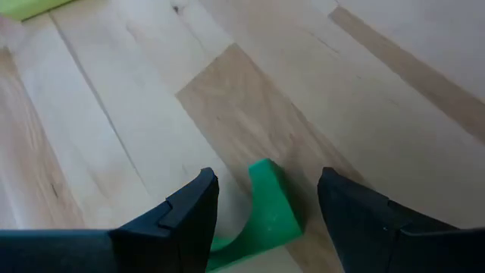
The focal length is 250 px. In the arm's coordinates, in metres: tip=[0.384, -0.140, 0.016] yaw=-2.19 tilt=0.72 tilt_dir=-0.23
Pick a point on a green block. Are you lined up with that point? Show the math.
Green block: pixel (271, 228)
Going straight down, the gripper lands at: (267, 181)
Gap right in the image ≈ 0.003 m
Gap up in the image ≈ -0.020 m
Image right, in the arm's axes = (cos(yaw), sin(yaw)) = (cos(-2.19), sin(-2.19)) = (-0.580, -0.814)
Image up, in the arm's axes = (-sin(yaw), cos(yaw)) = (0.814, -0.580)
Move = gap right × image right + gap up × image up = 0.003 × (-0.580, -0.814) + (-0.020) × (0.814, -0.580) = (-0.018, 0.009) m
New position = tip + move = (0.384, -0.140) + (-0.018, 0.009) = (0.366, -0.131) m
Distance to move = √((-0.018)² + 0.009²) = 0.02012 m
Lined up (within 0.02 m)? 0.02012 ≥ 0.02, so no
